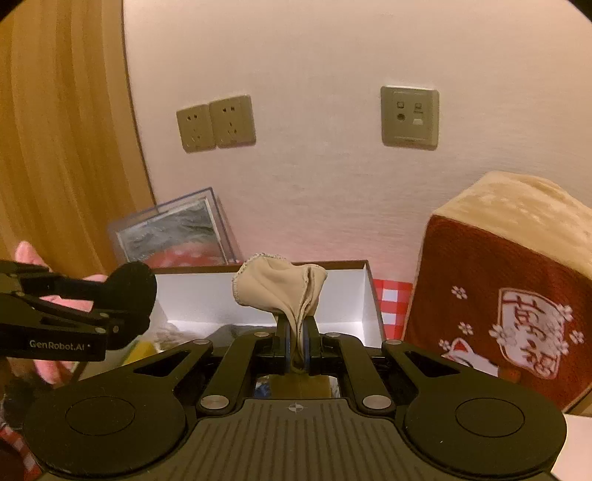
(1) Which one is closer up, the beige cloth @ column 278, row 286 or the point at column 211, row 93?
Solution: the beige cloth @ column 278, row 286
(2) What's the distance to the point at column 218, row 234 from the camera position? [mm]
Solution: about 526 mm
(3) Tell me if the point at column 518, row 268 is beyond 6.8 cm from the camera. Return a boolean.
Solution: true
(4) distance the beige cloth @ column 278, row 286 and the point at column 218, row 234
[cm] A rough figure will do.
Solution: about 41 cm
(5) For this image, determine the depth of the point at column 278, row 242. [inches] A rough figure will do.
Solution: about 22 in
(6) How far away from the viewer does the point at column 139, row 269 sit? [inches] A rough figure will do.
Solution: about 8 in
